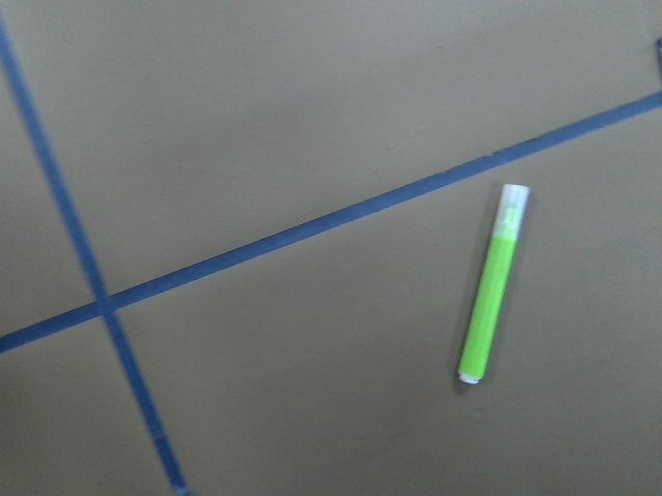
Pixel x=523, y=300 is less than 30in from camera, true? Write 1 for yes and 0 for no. 1
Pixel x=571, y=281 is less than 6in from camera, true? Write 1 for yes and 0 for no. 0
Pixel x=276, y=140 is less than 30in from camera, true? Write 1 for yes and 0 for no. 1
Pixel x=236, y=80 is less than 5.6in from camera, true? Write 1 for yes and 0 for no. 0
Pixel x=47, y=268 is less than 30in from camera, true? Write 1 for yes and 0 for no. 1
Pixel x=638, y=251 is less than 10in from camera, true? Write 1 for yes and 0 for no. 0
